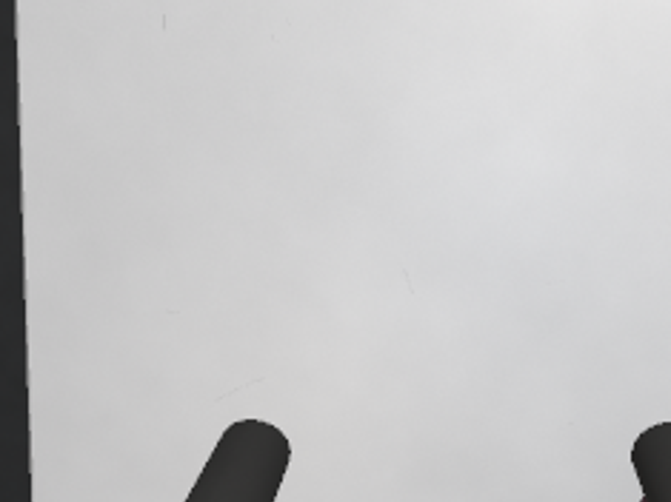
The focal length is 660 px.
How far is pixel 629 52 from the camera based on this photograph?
166 millimetres

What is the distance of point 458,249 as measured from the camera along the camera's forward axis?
0.181 m

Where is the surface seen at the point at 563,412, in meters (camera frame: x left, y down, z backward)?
(-0.067, 0.047, -0.180)

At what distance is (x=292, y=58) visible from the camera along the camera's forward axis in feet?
0.608

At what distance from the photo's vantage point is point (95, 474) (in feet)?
0.700

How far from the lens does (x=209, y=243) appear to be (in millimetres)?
196

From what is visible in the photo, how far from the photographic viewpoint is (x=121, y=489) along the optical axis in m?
0.212

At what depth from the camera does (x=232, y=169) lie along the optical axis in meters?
0.192

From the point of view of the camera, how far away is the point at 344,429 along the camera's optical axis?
0.639 ft

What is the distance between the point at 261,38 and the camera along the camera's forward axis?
18.6 centimetres
